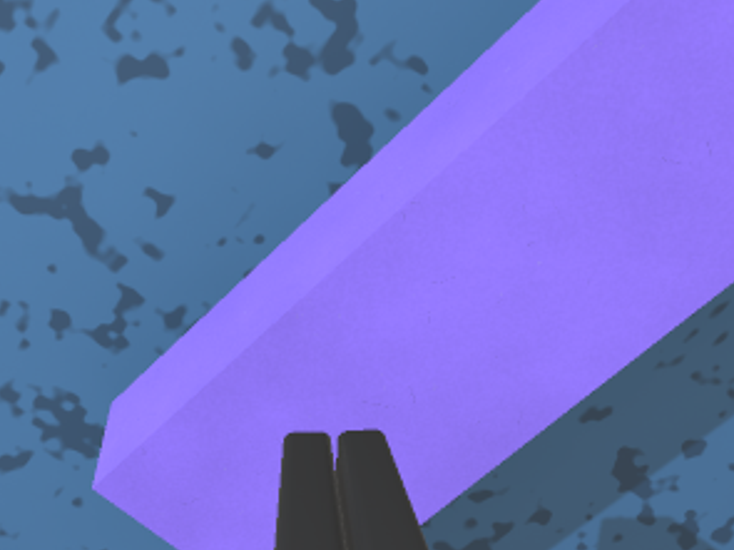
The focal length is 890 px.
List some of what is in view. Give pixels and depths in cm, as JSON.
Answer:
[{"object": "block", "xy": [503, 245], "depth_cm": 15.4}]

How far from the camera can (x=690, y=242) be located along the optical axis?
158 millimetres

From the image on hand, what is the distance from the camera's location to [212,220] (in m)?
0.175

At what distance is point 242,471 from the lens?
0.167m

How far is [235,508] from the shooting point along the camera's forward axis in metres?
0.170

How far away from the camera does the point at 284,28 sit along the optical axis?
0.161 m
